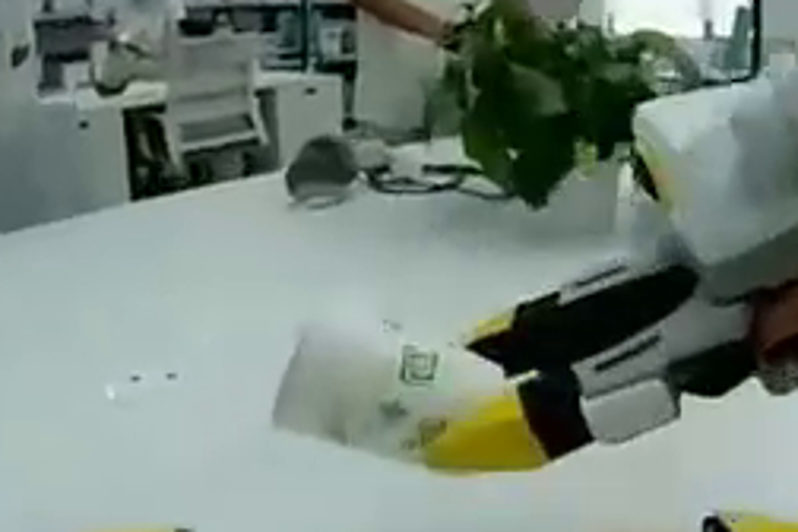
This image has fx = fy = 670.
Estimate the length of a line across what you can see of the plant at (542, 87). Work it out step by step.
True span ≈ 24.5 cm
Opposite edges: (473, 158), (600, 30)
Span in the image = √((600 - 473)² + (158 - 30)²) = 180 px
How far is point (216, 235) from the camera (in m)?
0.926
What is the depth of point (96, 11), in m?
3.768
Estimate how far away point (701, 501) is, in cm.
39.2
